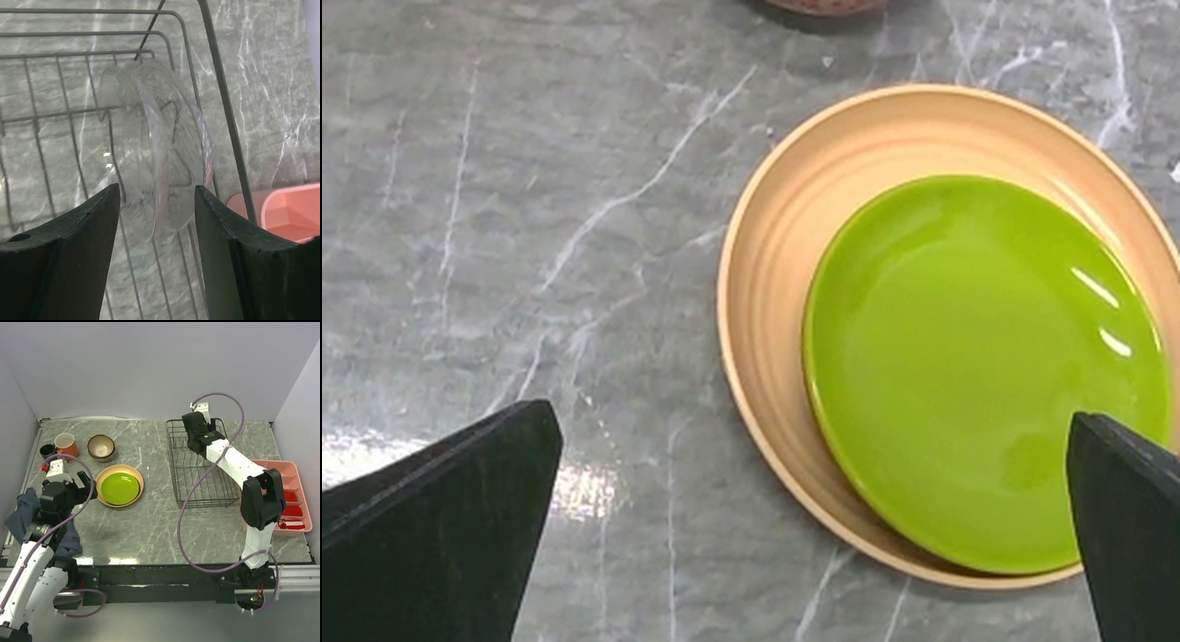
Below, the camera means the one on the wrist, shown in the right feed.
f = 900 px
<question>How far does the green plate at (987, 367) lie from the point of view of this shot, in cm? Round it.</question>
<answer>The depth is 34 cm.</answer>
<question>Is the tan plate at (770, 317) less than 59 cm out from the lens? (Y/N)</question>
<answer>Y</answer>
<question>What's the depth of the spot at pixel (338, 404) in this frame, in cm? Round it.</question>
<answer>Looks like 31 cm.</answer>
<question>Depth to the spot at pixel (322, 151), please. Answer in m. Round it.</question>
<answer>Approximately 0.33 m.</answer>
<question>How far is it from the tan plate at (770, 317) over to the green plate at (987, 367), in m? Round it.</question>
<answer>Somewhere around 0.09 m.</answer>
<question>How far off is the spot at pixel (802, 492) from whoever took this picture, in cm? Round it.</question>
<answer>Roughly 30 cm from the viewpoint.</answer>
